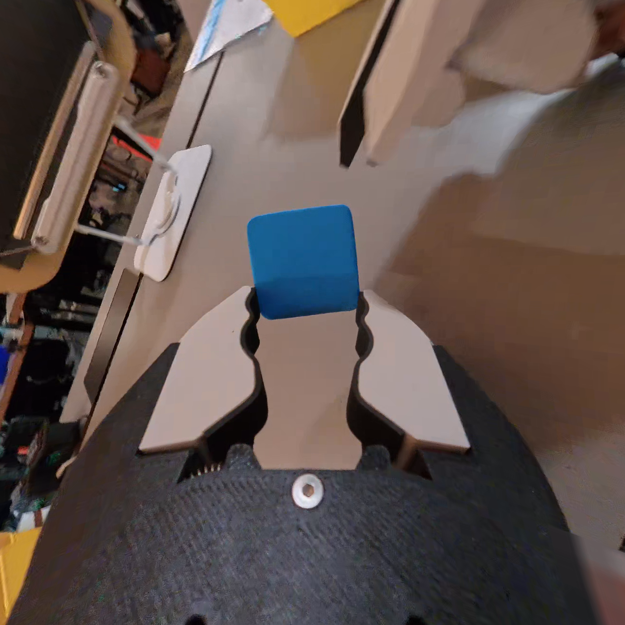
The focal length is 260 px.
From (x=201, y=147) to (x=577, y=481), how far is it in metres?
0.543

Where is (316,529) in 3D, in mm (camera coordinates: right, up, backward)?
(1, -37, -45)

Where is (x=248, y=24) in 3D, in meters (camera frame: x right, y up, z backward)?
(-0.101, 0.453, -0.413)

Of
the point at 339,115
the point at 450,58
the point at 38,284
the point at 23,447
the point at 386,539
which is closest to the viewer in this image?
the point at 386,539

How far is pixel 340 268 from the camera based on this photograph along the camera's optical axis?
12.5cm

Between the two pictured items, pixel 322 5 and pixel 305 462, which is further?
pixel 322 5

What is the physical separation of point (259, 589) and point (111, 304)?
0.647 metres

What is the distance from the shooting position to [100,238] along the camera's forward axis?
76.81 inches

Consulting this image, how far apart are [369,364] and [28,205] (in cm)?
39.6

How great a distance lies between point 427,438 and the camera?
6.3 centimetres

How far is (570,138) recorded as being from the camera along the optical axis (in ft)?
0.460

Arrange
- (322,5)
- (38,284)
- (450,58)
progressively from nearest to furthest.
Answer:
(450,58)
(322,5)
(38,284)

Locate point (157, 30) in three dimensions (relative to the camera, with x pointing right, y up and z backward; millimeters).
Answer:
(-1993, 3621, -3362)

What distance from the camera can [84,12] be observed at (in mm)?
261

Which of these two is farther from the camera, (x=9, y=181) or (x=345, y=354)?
(x=9, y=181)

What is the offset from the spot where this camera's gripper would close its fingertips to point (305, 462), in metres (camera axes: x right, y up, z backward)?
(-0.004, -0.121, -0.052)

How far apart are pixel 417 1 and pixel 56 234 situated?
1.276 ft

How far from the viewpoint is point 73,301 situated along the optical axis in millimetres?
1621

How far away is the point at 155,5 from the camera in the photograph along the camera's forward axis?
3.223 meters

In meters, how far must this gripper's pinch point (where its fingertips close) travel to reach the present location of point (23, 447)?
0.681

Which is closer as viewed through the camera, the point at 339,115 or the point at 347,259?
the point at 347,259

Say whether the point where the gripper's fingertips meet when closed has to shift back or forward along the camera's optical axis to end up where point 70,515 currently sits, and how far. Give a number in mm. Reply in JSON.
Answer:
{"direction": "back", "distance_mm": 94}

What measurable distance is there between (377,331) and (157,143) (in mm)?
3138

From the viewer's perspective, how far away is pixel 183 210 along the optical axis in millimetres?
412

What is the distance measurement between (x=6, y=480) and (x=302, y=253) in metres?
2.323

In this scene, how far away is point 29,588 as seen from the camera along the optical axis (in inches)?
1.66

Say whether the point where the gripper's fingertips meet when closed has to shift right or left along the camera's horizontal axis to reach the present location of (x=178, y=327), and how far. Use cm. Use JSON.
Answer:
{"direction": "left", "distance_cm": 17.9}
